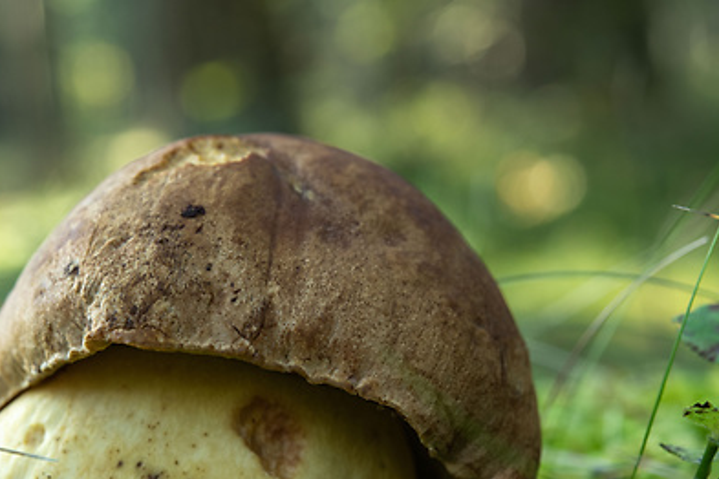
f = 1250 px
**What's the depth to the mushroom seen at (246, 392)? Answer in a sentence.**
In camera coordinates, the mushroom seen at (246, 392) has a depth of 20.4 centimetres.

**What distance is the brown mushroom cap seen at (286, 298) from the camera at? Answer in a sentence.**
The camera's distance to the brown mushroom cap seen at (286, 298) comes out to 18.9 centimetres.

